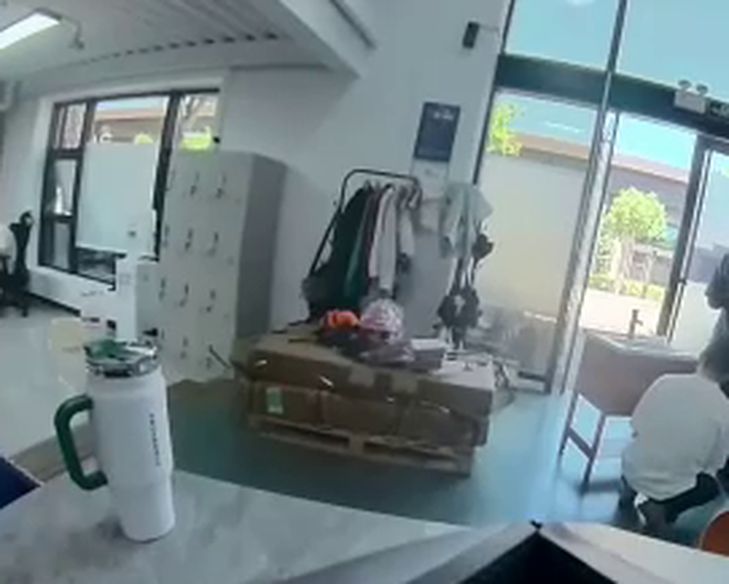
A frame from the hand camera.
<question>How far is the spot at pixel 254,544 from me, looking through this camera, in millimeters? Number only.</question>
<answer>506</answer>
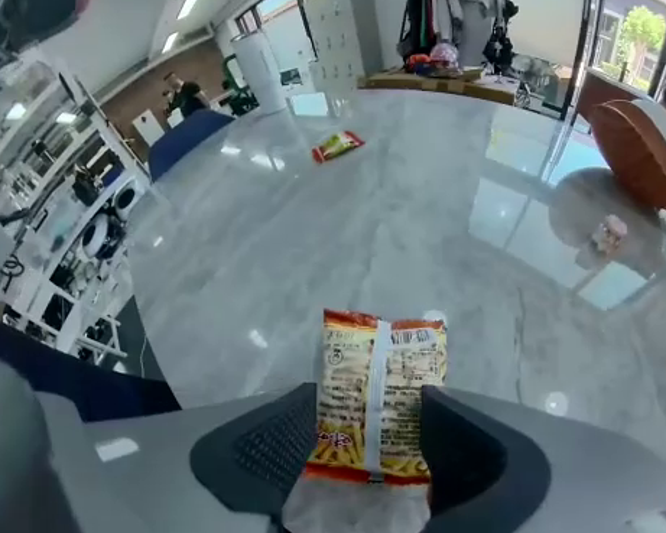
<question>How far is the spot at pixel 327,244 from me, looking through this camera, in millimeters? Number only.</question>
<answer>206</answer>
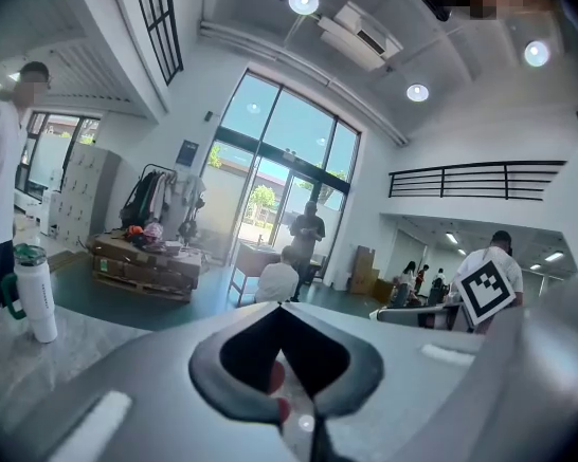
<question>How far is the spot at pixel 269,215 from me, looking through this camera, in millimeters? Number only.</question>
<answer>3410</answer>
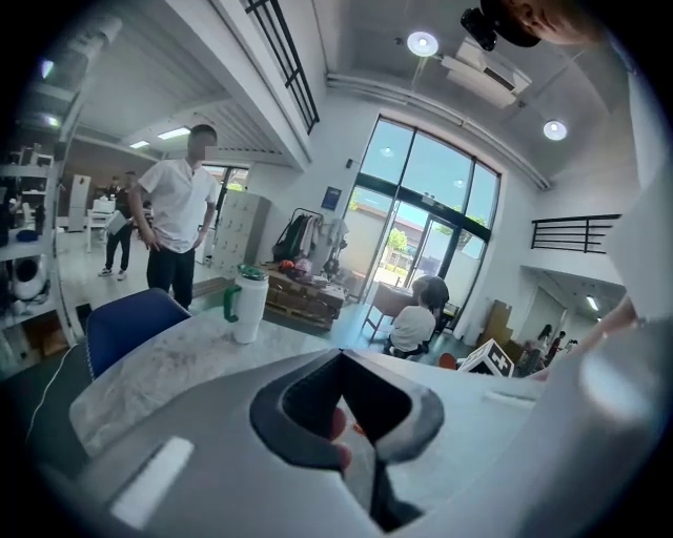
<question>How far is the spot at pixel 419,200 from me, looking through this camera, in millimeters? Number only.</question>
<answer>3006</answer>
